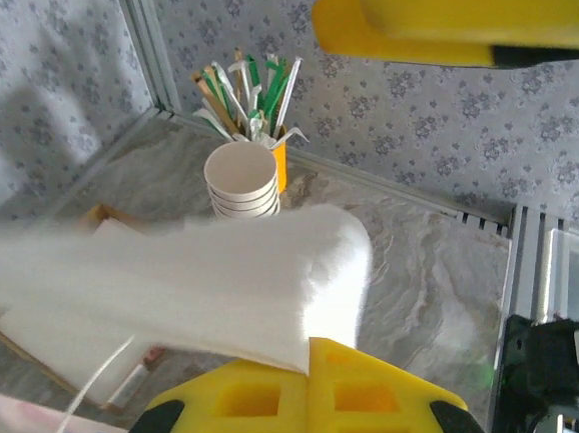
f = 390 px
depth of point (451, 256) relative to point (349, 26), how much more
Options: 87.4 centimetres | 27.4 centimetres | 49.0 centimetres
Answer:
49.0 centimetres
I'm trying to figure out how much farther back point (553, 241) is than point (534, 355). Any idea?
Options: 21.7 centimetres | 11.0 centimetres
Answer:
21.7 centimetres
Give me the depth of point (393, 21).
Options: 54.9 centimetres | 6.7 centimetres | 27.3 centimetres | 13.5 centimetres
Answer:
6.7 centimetres
